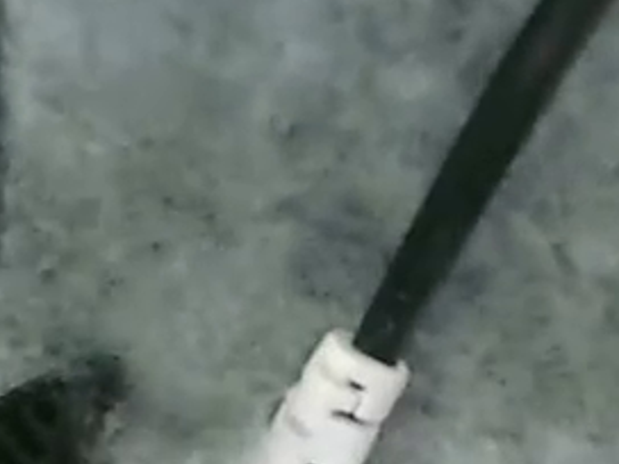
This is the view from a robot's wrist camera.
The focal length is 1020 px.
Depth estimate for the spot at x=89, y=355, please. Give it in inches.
about 4.6 inches
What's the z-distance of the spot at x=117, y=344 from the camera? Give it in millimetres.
about 116 millimetres
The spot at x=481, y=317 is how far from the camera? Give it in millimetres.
about 119 millimetres
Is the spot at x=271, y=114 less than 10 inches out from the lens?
yes
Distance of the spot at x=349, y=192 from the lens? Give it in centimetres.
about 11.2 centimetres
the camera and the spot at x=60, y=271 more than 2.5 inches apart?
yes
